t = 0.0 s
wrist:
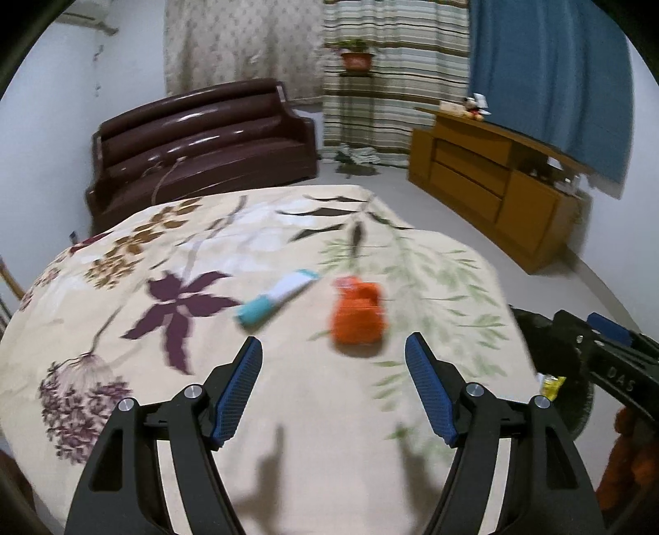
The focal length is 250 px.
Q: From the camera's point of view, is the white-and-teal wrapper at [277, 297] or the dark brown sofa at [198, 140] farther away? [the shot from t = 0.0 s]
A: the dark brown sofa
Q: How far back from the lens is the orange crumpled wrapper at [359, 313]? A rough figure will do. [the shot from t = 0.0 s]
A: 17 cm
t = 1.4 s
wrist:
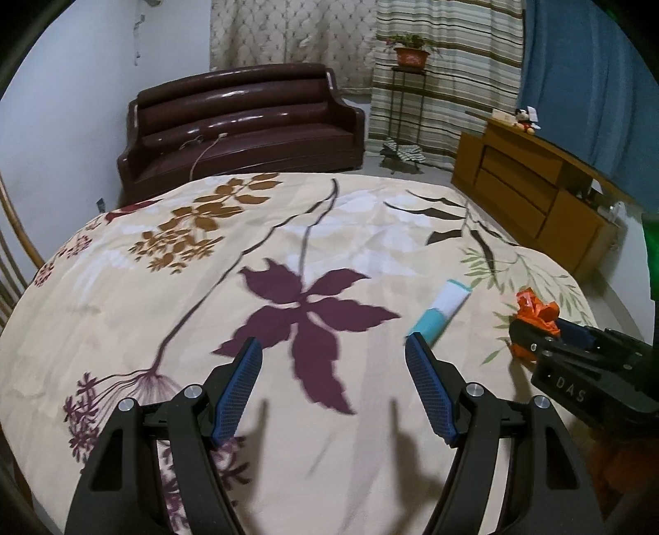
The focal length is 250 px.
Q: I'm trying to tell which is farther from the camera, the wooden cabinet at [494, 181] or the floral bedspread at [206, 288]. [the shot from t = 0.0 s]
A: the wooden cabinet
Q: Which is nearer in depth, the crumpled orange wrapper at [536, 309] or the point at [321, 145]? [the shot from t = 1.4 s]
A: the crumpled orange wrapper at [536, 309]
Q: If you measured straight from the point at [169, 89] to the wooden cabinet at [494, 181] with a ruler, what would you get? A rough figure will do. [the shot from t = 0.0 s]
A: 282 cm
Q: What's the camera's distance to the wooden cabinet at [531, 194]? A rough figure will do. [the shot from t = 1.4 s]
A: 110 cm
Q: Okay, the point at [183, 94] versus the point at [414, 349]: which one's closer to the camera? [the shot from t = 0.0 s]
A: the point at [414, 349]
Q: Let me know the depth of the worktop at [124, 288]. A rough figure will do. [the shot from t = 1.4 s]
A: 19 cm
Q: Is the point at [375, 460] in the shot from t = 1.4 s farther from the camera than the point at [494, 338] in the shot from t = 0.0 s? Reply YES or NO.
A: NO
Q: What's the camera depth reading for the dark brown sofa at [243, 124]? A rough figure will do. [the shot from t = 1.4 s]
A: 169 cm
